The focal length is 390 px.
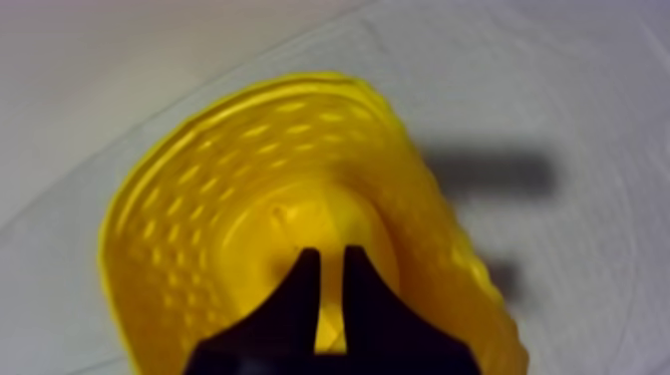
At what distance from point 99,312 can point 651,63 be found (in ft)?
1.839

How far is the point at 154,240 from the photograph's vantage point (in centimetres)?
21.5

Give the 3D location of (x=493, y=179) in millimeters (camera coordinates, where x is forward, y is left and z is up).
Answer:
(261, -103, 7)

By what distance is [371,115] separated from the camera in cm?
19.3

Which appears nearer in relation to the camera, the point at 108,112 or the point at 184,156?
the point at 184,156

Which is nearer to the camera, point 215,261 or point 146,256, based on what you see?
point 146,256

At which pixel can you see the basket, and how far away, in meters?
(189, 160), 0.214 meters

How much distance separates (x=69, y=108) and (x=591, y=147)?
1.404 feet

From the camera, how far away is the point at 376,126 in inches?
7.78

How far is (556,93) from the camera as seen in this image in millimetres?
263

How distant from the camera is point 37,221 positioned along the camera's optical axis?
350 mm

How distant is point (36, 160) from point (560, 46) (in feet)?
1.645

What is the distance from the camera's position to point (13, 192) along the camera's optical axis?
12.68 inches

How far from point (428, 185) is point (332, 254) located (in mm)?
113

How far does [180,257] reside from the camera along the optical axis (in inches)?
9.17

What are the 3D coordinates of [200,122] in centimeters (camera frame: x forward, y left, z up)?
(19.9, 7.9, 3.6)

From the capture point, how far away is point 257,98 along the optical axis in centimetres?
20.1

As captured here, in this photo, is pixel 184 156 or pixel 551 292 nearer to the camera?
pixel 184 156
